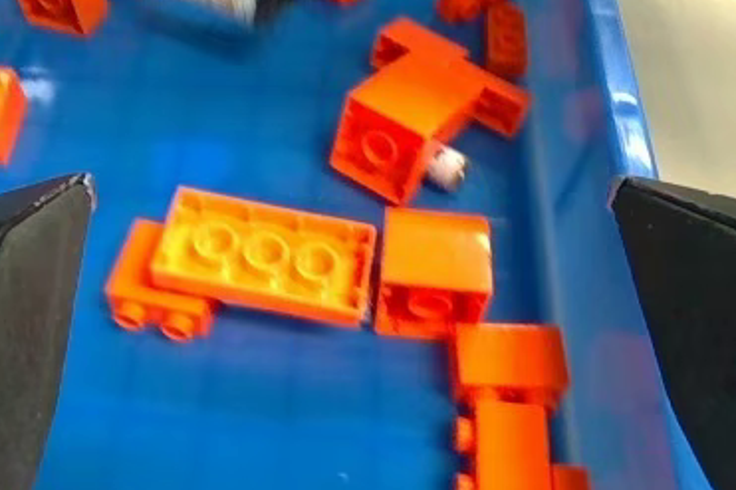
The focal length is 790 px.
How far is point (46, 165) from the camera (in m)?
0.27
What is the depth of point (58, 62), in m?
0.30
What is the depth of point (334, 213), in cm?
25.6
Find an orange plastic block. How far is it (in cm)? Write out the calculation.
Location: (235, 250)
Opposite edges: (164, 237), (368, 278)
Size in the image = sqrt((368 - 164)^2 + (278 - 237)^2) = 208 px
Physical size: about 5.9 cm
Depth = focal length * physical size / size in the image = 790 * 5.9 / 208 = 22.4 cm
